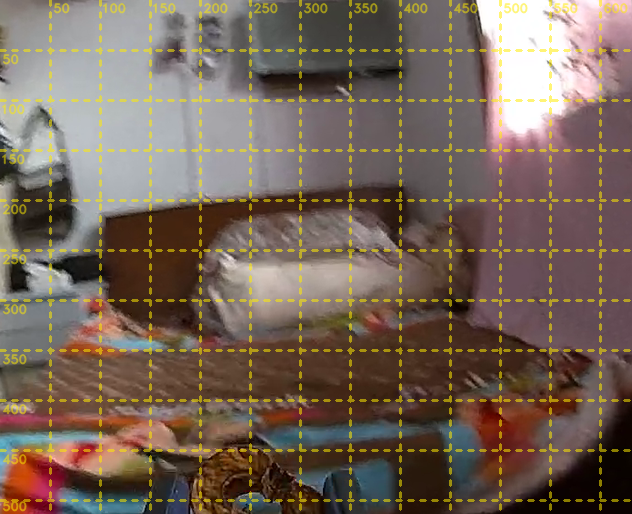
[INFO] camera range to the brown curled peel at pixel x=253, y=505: 0.11 m
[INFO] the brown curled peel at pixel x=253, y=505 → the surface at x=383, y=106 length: 2.72 m
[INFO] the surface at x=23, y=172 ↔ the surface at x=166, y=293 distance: 0.92 m
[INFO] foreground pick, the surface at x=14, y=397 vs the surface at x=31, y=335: the surface at x=14, y=397
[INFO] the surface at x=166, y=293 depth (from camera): 2.38 m
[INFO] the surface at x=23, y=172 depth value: 2.39 m
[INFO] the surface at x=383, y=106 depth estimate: 2.69 m
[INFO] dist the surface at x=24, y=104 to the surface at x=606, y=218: 2.52 m
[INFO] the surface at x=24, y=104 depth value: 2.45 m
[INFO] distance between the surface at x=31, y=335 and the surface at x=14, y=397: 0.97 m
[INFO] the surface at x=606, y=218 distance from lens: 1.20 m
